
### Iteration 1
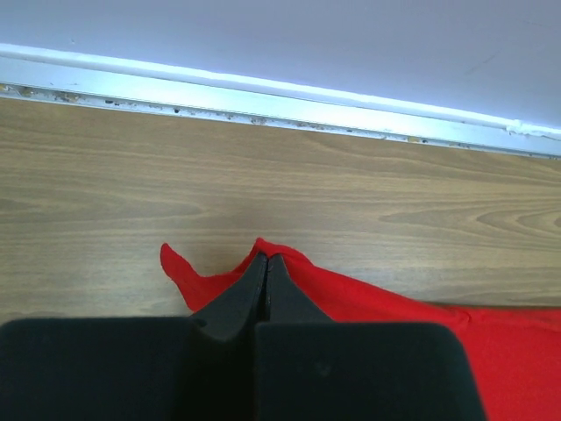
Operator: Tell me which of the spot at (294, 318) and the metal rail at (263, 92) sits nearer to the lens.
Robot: The spot at (294, 318)

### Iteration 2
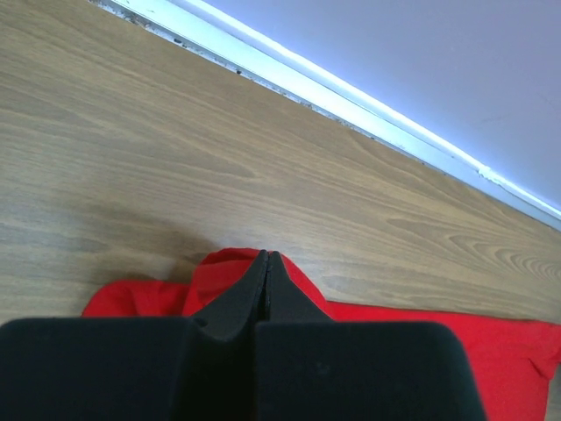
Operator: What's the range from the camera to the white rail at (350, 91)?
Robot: About 31.7 cm
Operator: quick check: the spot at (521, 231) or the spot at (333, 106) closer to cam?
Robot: The spot at (333, 106)
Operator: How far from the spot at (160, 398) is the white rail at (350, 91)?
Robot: About 32.4 cm

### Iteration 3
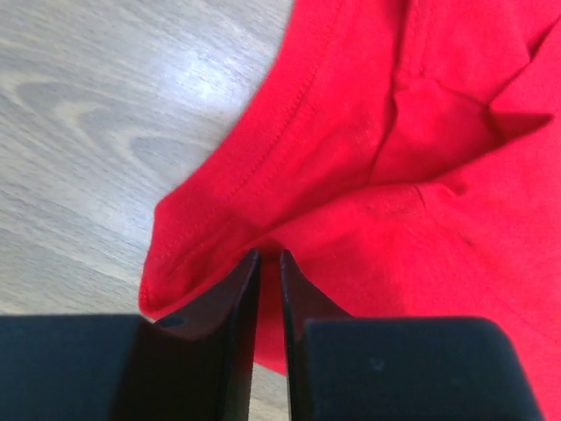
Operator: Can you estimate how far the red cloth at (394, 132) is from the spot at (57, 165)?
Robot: About 13.9 cm

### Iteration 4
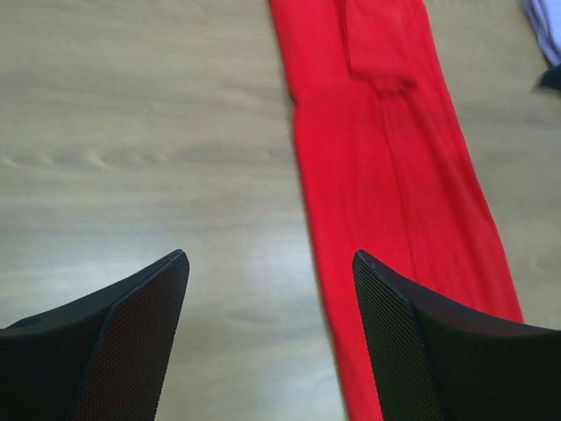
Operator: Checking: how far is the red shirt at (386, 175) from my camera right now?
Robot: About 37.4 cm
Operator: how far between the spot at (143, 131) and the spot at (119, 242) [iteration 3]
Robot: About 4.9 cm
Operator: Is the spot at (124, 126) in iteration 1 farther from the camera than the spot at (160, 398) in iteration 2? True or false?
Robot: True
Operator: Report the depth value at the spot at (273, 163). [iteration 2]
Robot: About 27.9 cm
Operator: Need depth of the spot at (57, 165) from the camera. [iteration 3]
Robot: About 13.8 cm
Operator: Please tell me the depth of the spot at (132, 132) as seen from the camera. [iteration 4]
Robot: About 30.9 cm
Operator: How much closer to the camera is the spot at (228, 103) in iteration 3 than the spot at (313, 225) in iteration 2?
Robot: 15.9 cm
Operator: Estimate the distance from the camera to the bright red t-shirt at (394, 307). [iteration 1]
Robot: About 25.5 cm
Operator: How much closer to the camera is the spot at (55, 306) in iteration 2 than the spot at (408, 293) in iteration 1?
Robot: 8.2 cm
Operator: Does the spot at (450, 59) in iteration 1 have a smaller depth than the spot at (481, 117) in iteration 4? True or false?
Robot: True
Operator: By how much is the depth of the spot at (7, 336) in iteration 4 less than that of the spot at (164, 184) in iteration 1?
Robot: 19.9 cm
